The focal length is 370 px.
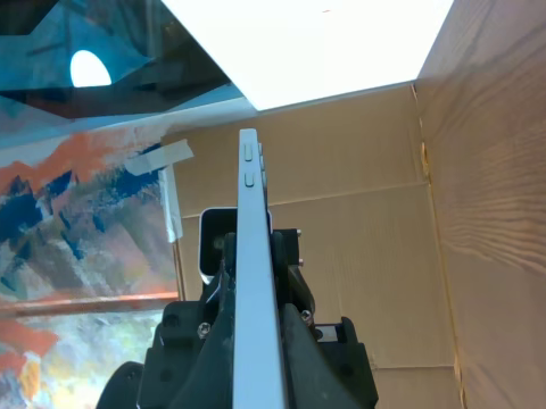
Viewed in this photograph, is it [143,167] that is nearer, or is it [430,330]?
[430,330]

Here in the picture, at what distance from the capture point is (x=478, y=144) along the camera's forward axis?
493 millimetres

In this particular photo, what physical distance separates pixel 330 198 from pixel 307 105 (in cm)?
21.8

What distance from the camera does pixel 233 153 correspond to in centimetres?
87.7

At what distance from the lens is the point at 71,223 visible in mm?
966

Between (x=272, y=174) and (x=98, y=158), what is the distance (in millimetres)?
473

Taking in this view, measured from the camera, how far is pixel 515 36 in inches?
14.10

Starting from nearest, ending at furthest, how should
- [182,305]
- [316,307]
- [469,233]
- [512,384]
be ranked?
[182,305] < [512,384] < [469,233] < [316,307]

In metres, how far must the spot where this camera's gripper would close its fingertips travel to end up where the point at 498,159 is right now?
0.44

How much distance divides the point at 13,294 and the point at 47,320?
0.446 feet

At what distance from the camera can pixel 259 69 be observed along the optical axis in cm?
67.0

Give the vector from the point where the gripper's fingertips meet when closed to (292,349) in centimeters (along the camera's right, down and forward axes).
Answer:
(1.1, -0.5, -1.9)

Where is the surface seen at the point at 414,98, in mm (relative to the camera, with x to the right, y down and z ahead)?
(298, -225, 799)

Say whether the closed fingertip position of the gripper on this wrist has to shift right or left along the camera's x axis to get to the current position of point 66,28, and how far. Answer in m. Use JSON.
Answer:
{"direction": "left", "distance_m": 0.411}

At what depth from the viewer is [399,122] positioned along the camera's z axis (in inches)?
31.65

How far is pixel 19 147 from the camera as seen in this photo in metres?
1.00

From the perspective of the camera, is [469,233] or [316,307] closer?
[469,233]

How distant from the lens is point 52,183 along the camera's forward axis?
976 mm

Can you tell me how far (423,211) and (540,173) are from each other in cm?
45.0

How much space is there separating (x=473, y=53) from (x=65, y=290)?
3.426ft

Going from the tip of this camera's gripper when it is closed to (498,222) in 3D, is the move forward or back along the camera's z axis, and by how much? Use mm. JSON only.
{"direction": "forward", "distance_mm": 367}

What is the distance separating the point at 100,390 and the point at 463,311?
2.903ft

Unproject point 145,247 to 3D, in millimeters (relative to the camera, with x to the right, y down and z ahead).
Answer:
(-327, 109, 921)

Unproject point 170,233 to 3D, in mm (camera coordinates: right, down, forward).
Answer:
(-257, 72, 907)

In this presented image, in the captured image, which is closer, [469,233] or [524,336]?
[524,336]

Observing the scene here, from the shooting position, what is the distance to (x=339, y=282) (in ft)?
2.70

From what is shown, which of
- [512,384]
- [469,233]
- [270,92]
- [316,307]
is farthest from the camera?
[316,307]
